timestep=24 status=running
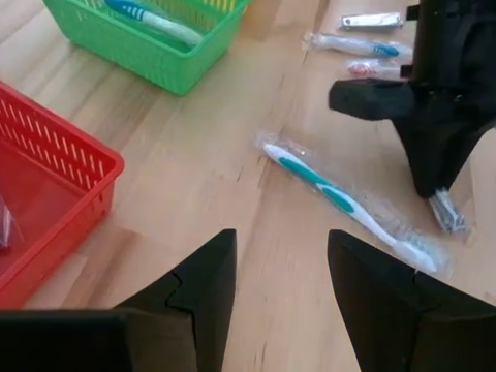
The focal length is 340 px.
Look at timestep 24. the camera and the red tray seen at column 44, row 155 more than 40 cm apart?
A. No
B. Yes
A. No

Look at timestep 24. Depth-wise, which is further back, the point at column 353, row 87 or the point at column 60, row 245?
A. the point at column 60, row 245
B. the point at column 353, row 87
B. the point at column 353, row 87

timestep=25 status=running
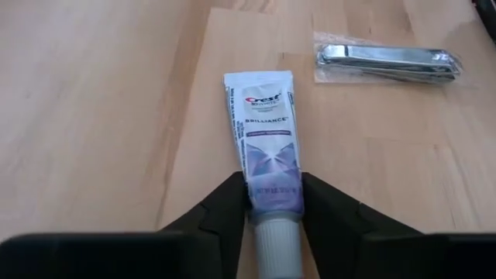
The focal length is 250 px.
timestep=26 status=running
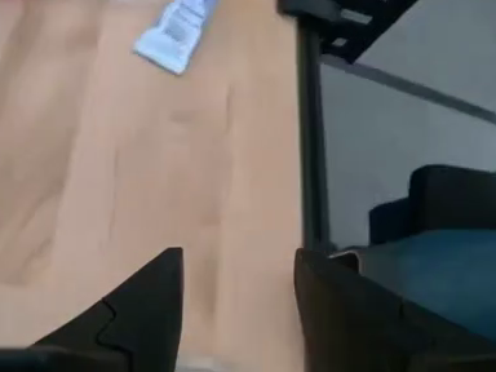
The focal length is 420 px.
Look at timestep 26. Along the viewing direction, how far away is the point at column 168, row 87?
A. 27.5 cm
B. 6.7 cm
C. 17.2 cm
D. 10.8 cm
A. 27.5 cm

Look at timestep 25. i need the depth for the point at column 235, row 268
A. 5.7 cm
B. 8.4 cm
B. 8.4 cm

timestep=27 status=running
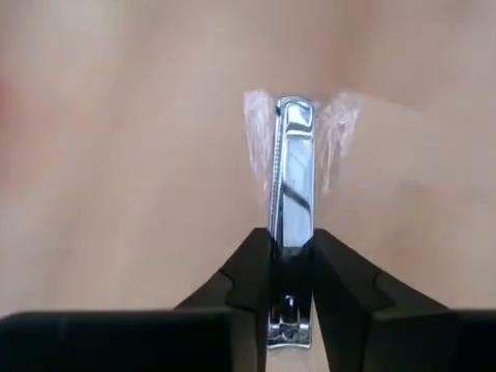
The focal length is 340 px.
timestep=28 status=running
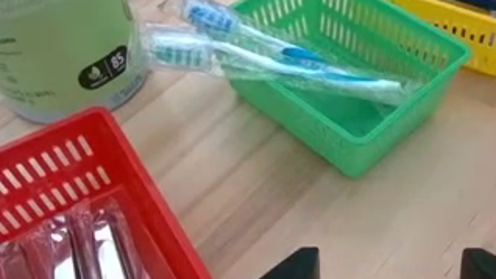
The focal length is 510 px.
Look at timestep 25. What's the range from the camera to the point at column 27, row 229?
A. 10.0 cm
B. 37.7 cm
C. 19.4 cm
A. 10.0 cm

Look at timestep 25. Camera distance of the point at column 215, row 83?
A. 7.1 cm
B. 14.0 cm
B. 14.0 cm

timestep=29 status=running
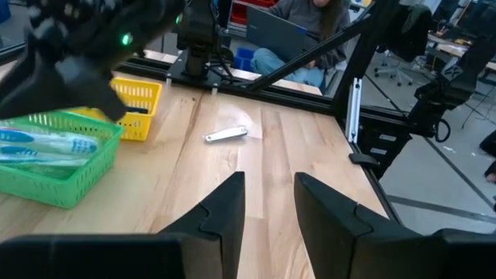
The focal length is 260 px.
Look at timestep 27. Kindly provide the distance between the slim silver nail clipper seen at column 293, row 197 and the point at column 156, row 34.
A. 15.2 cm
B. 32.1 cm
A. 15.2 cm

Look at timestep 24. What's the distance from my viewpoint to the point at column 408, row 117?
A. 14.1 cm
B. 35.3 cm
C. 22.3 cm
C. 22.3 cm

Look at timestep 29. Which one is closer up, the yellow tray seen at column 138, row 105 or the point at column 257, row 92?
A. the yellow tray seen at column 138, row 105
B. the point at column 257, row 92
A. the yellow tray seen at column 138, row 105

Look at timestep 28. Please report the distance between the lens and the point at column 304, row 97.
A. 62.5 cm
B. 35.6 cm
B. 35.6 cm

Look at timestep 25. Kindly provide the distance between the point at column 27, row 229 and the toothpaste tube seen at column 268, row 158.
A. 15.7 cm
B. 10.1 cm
B. 10.1 cm

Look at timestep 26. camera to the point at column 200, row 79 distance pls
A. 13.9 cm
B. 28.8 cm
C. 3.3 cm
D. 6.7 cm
B. 28.8 cm

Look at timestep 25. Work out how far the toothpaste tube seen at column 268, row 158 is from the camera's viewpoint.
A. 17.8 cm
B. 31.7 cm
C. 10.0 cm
C. 10.0 cm

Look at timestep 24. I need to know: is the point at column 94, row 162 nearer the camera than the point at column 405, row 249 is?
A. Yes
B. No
A. Yes

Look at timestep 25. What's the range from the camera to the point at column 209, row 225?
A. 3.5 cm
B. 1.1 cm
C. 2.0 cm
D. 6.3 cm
D. 6.3 cm

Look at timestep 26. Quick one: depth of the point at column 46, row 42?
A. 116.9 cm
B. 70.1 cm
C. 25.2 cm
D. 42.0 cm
C. 25.2 cm

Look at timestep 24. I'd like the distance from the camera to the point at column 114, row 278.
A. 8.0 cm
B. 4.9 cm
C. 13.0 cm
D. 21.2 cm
D. 21.2 cm

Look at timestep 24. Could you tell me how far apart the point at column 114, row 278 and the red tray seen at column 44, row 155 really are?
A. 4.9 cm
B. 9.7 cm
B. 9.7 cm

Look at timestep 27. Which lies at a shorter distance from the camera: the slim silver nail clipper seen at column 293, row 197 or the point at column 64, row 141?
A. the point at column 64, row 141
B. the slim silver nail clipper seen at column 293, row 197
B. the slim silver nail clipper seen at column 293, row 197

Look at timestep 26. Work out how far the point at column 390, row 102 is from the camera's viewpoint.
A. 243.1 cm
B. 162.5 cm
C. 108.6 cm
B. 162.5 cm

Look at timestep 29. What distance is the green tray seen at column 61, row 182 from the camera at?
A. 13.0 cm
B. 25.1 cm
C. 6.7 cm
B. 25.1 cm

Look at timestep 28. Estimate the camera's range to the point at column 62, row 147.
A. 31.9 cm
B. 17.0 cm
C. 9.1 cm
A. 31.9 cm

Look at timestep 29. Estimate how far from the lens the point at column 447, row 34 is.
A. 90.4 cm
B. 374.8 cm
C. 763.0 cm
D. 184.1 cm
B. 374.8 cm

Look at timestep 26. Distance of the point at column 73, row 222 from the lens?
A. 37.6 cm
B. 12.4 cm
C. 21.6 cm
C. 21.6 cm

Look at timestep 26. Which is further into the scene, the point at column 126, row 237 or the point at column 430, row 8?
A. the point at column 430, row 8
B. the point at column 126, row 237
A. the point at column 430, row 8

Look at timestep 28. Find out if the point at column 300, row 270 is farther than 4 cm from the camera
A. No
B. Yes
B. Yes

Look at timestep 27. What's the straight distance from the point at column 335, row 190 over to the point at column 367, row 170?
1.8 cm

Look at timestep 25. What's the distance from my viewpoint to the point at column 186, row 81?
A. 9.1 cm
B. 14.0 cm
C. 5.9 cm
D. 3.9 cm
B. 14.0 cm

